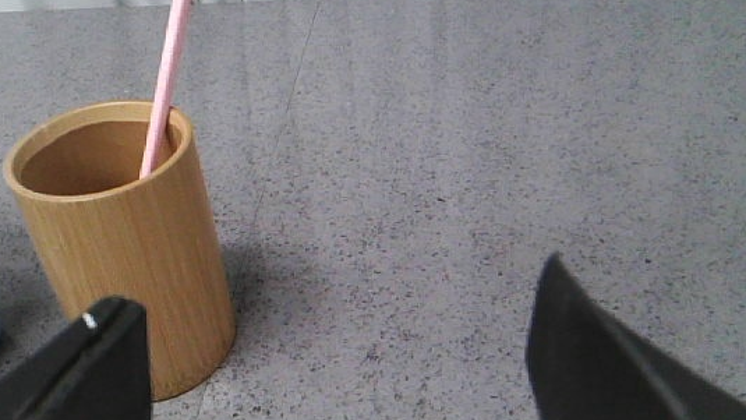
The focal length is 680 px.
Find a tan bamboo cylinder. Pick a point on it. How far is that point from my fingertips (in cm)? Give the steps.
Where the fingertips would meet: pixel (338, 341), depth ≈ 11.7 cm
Tan bamboo cylinder: pixel (112, 232), depth ≈ 28.5 cm
Ahead = object depth - fingertip depth = 28.5 - 11.7 = 16.8 cm
Right of the fingertips ≈ -8.9 cm
Down from the fingertips ≈ 0.1 cm
Total distance = √(ahead² + right² + down²) = √(16.8² + (-8.9)² + 0.1²) = 19.0 cm
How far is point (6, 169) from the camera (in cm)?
29.8
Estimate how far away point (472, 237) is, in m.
0.42
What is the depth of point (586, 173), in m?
0.46
